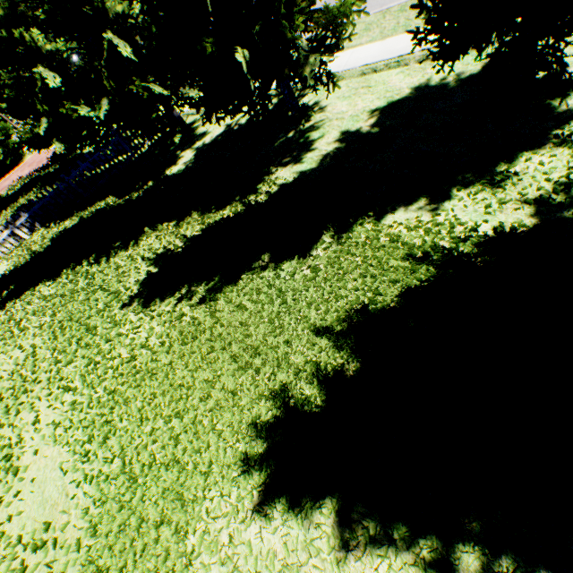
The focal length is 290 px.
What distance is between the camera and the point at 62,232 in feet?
34.3

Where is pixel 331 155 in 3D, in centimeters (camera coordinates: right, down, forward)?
(109, -317, 692)

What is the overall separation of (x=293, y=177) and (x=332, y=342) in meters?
4.62

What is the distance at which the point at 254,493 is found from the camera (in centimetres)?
311

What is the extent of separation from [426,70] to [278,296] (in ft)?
22.5

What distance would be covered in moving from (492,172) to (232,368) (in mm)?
5164

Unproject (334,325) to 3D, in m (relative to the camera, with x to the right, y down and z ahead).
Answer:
(0.66, 0.53, 3.93)

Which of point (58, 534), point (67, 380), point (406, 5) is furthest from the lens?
point (406, 5)

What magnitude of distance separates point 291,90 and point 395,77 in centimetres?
274

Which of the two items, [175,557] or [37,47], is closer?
[175,557]

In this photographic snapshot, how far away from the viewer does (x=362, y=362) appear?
351 centimetres

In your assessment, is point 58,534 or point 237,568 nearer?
point 237,568

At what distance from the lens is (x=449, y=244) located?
4.03m

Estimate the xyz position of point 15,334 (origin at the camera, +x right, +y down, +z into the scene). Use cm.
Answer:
(-655, 116, 693)

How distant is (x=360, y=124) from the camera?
7.08 meters

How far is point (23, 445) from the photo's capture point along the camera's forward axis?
15.6ft

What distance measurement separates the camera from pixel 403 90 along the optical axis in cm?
697

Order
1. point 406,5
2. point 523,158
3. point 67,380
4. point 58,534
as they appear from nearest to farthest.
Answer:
point 58,534 < point 523,158 < point 67,380 < point 406,5

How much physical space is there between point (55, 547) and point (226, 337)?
326 cm

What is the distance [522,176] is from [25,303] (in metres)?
11.5

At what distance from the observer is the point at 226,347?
4398 mm

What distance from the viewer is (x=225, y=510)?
3.10m

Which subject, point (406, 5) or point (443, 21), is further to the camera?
point (406, 5)
